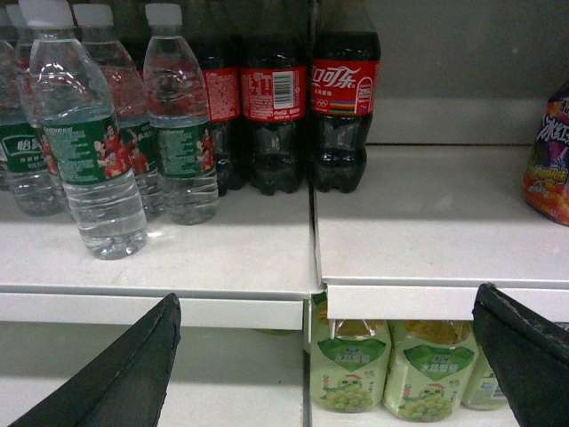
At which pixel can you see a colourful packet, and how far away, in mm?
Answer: <550, 160>, 387 mm
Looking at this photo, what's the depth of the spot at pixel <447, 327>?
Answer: 379 mm.
